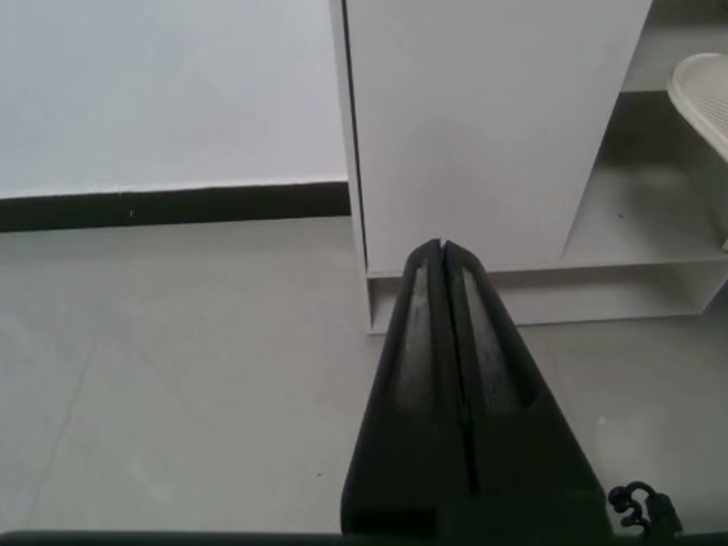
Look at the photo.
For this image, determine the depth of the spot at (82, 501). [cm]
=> 65.0 cm
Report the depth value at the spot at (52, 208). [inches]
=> 34.9 in
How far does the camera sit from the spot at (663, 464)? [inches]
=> 25.2 in
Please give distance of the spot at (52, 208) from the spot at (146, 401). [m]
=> 0.402 m
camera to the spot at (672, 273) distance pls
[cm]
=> 77.0 cm
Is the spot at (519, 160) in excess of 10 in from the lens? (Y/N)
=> Y
